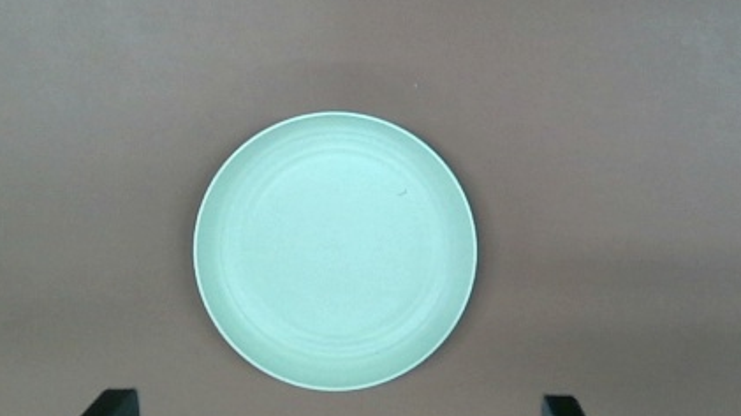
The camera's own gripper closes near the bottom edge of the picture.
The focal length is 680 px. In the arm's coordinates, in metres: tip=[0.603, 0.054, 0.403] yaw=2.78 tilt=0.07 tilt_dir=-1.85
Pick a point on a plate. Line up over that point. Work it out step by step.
Plate: pixel (338, 235)
Where the gripper would land: (377, 208)
Gap right in the picture: about -0.031 m
Gap up in the picture: about -0.022 m
Picture right, in the arm's axes = (cos(yaw), sin(yaw)) = (cos(2.78), sin(2.78)) = (-0.935, 0.354)
Picture up, in the arm's axes = (-sin(yaw), cos(yaw)) = (-0.354, -0.935)
Move = gap right * picture right + gap up * picture up = -0.031 * (-0.935, 0.354) + (-0.022) * (-0.354, -0.935) = (0.037, 0.010) m
New position = tip + move = (0.603, 0.054) + (0.037, 0.010) = (0.640, 0.064) m
Length of the move = sqrt(0.037^2 + 0.010^2) = 0.038 m
Already lined up (within 0.02 m)? 0.038 >= 0.02, so no
